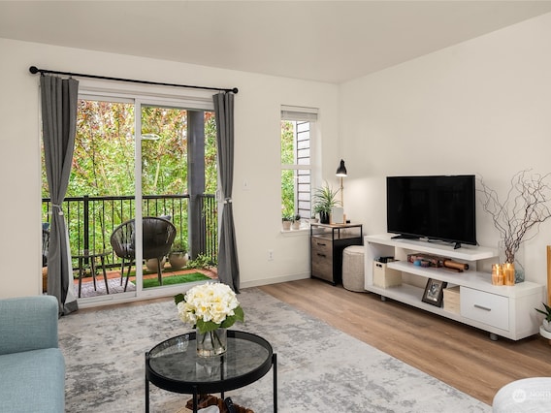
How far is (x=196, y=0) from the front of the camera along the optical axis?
2.93m

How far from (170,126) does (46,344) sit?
300cm

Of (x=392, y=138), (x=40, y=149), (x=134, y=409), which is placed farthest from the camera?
(x=392, y=138)

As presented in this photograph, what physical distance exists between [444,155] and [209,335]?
10.3 feet

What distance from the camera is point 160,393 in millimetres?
2354

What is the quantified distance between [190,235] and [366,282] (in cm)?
205

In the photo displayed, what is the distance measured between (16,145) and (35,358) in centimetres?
262

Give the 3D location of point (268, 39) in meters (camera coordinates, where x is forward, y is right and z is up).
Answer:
(3.70, -0.07, 1.53)

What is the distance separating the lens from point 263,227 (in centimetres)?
497

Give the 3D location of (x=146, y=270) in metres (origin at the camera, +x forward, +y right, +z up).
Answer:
(4.43, -1.41, -0.70)

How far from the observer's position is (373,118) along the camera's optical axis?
4.92 metres

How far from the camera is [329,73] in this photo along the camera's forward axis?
488 cm

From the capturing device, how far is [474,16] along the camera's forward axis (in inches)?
127

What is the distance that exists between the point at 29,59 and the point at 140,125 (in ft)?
3.70

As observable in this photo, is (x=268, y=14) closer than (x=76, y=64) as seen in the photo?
Yes

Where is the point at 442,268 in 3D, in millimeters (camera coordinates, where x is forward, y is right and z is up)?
(3832, 1585, -584)

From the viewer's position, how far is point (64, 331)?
3399 millimetres

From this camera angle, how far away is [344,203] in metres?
5.40

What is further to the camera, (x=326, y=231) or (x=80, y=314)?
(x=326, y=231)

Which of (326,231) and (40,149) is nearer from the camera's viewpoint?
(40,149)

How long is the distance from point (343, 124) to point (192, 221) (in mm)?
2386

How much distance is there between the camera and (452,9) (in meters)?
3.09

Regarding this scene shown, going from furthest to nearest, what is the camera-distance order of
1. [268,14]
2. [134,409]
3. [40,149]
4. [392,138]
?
[392,138]
[40,149]
[268,14]
[134,409]
